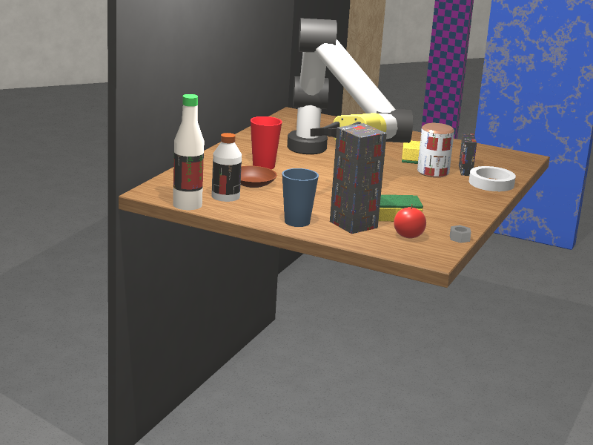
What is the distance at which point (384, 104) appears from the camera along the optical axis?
2.475 metres

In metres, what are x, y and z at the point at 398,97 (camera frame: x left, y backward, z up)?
(-0.510, -5.640, 0.625)

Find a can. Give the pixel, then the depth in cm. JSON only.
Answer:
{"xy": [435, 150], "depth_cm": 254.6}

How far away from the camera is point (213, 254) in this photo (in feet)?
9.245

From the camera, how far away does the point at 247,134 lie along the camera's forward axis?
2789 mm

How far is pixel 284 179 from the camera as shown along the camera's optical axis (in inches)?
87.26

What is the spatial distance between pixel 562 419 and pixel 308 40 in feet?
3.858

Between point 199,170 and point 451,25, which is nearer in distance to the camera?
point 199,170

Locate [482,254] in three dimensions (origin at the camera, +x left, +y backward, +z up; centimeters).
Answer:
(-63.3, -383.1, -11.0)

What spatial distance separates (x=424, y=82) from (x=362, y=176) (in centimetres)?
384.9

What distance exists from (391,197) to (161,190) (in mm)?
488

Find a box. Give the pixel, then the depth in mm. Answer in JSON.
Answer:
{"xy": [467, 153], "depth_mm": 2579}

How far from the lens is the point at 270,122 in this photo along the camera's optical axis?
2566mm

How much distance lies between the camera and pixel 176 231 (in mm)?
2612

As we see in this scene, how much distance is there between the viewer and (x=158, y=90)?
240.3 cm

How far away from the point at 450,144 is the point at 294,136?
0.375 meters

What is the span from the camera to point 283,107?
9.914 feet

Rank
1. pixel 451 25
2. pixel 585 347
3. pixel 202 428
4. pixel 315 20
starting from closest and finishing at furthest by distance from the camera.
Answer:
pixel 315 20 < pixel 202 428 < pixel 585 347 < pixel 451 25

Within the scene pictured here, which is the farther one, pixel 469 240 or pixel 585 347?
pixel 585 347
